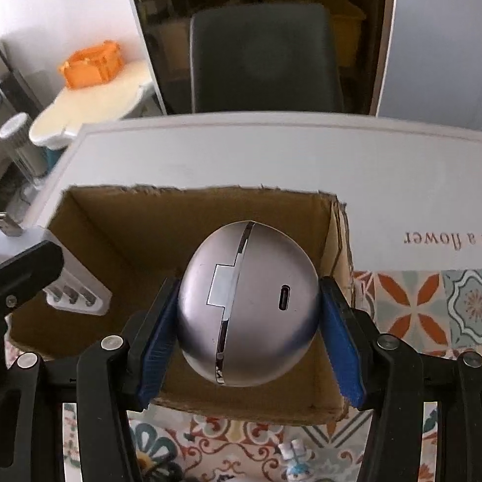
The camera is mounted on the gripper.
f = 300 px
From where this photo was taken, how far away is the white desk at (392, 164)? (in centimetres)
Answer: 42.4 cm
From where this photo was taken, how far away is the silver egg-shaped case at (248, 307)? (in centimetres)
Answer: 9.3 cm
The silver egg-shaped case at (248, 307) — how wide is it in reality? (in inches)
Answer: 2.0 in
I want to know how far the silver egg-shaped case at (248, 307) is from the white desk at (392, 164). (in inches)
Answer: 16.1 in
